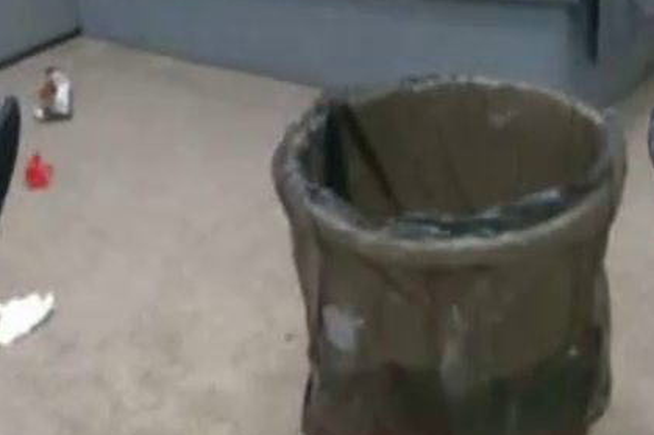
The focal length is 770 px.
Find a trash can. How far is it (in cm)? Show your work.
Position in the image: (428, 409)
Opposite edges: (308, 346), (607, 346)
Size in pixels = 607 - 308 = 299 px
Actual size ≈ 20.9 cm
Depth = focal length × actual size / size in pixels = 770 × 20.9 / 299 = 53.8 cm
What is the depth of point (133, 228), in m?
1.216
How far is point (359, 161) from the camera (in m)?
0.699
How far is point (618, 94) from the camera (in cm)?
126.4
